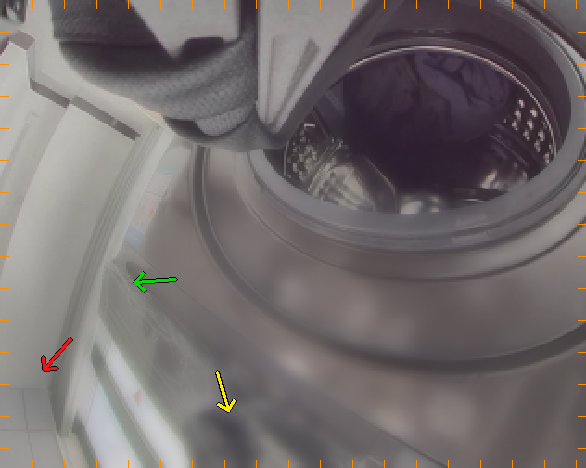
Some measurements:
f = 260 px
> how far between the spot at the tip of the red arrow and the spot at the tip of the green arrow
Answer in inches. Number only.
96.3
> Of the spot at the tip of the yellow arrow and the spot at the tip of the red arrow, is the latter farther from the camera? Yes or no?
yes
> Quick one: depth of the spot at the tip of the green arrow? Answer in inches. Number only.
10.2
